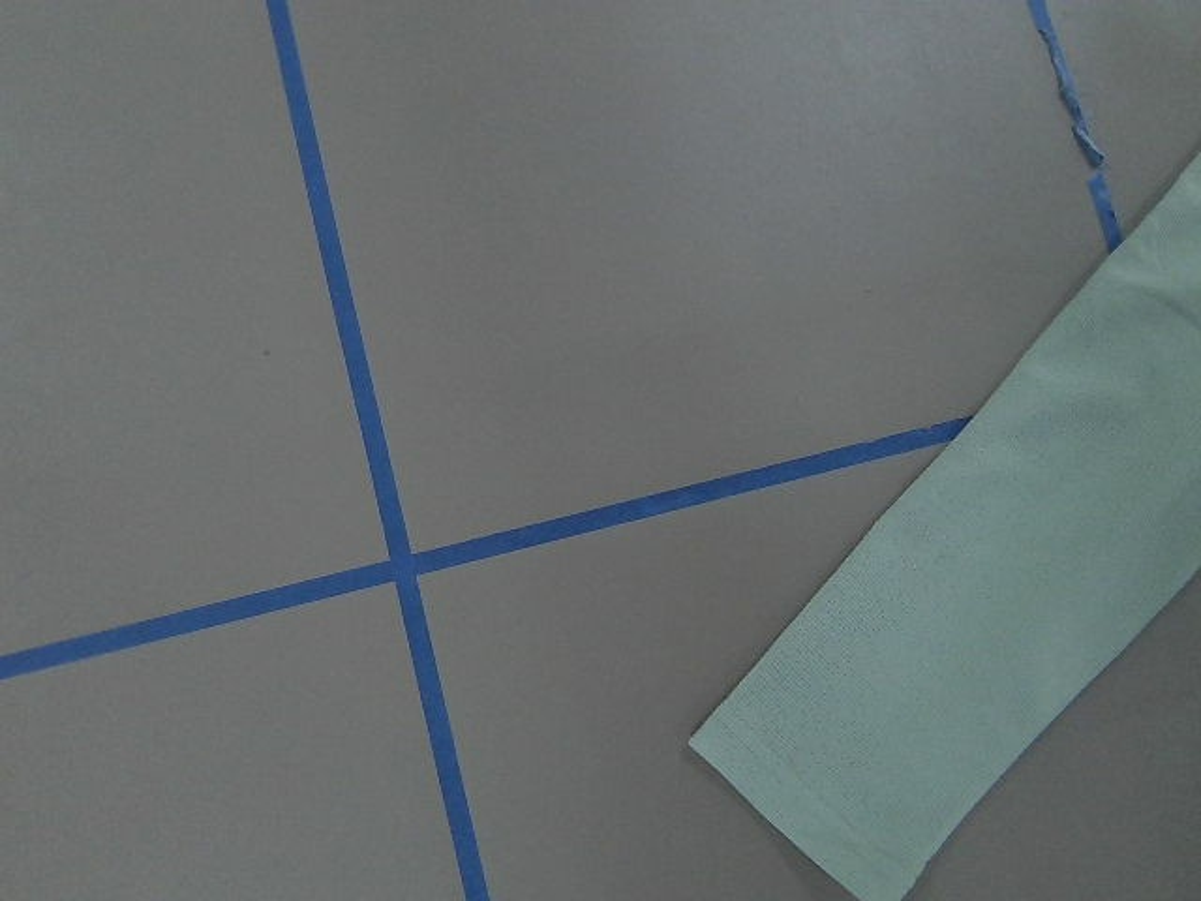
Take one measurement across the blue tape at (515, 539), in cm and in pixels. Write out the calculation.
Actual size: about 27.9 cm
Edges: (417, 564), (963, 427)
Size in pixels = sqrt((963 - 417)^2 + (564 - 427)^2) = 563 px
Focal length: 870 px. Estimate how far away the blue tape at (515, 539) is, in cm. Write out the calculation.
Distance from the camera = focal length * actual size / size in pixels = 870 * 27.9 / 563 = 43.1 cm
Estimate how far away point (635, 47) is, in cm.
45.1
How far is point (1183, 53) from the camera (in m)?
0.489
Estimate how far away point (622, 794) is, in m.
0.400
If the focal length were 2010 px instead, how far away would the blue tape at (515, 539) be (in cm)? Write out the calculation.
Distance from the camera = focal length * actual size / size in pixels = 2010 * 27.9 / 563 = 99.6 cm
